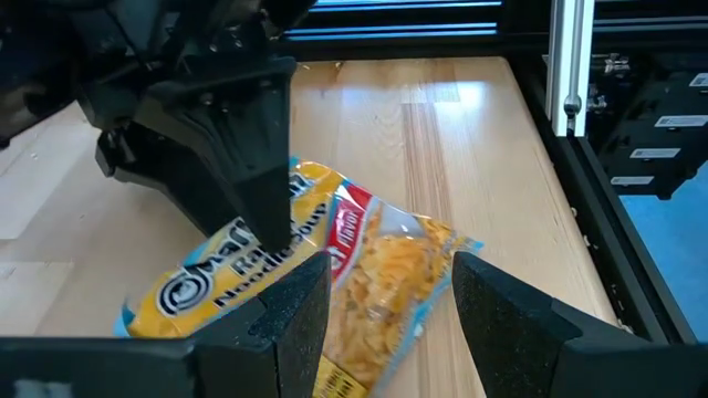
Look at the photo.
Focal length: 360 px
distance from camera to the point at [230, 180] ... 15 cm
the point at [107, 119] camera distance ... 15 cm
depth to the point at [208, 188] ... 20 cm
camera range to the point at [92, 146] ... 26 cm
viewer distance to the point at [212, 134] ... 14 cm
range to the point at [32, 291] ... 19 cm
estimated 3D distance, the point at [230, 180] to the point at [92, 146] ... 19 cm
distance from the point at [32, 291] to the point at [207, 163] ... 14 cm
